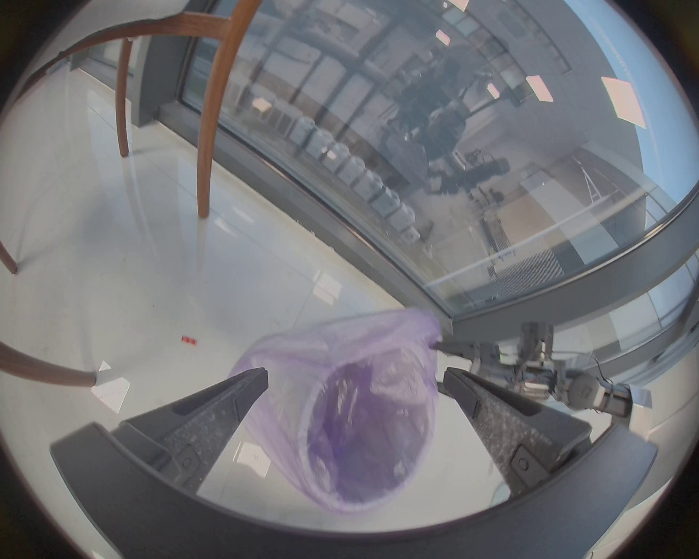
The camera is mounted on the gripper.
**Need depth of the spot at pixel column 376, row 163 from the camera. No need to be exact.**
17 in

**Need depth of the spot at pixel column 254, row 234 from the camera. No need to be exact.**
17 in

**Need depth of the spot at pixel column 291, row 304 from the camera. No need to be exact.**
17 in

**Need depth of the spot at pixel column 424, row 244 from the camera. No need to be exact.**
22 in

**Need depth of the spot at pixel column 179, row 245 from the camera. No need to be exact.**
12 in

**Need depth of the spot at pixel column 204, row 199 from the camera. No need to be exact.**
12 in

